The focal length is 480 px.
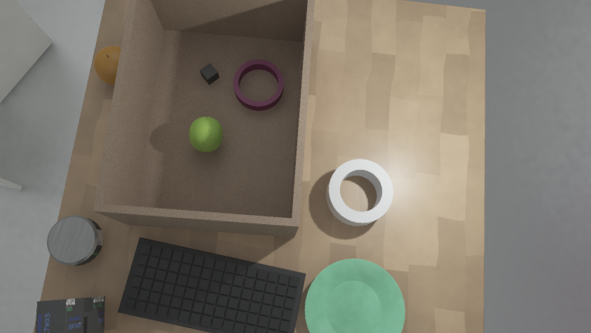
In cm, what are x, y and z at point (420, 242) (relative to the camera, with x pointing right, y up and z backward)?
(23.1, -13.9, -87.1)

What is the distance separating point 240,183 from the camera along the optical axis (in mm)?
880

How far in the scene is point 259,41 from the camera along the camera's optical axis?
0.950m

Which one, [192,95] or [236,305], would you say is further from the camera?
[192,95]

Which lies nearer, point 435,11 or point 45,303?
point 45,303

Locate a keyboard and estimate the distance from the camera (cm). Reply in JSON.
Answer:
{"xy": [213, 293], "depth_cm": 82.0}

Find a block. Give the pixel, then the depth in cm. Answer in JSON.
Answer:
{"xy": [209, 74], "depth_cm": 90.2}

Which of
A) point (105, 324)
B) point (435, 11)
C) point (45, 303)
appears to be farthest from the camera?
point (435, 11)

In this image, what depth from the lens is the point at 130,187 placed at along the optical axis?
2.683 feet

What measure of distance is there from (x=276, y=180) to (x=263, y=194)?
3.6 centimetres

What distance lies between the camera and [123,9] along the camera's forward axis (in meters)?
0.957

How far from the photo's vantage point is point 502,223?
184.4cm

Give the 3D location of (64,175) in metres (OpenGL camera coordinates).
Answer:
(-0.881, -0.034, -1.815)

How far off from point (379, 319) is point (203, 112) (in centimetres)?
49.8

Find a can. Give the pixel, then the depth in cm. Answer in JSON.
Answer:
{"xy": [75, 240], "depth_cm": 81.1}

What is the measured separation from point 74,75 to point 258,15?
4.350 feet

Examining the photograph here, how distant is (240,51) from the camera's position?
94.3 cm

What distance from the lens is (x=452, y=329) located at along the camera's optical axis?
32.93 inches

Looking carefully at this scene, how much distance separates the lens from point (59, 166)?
5.979ft

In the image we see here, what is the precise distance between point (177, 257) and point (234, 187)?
160 millimetres
